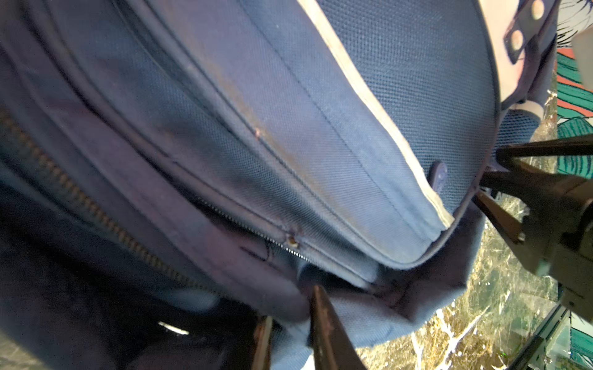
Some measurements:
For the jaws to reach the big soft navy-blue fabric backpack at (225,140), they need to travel 2 cm left, 7 cm up and 1 cm forward.
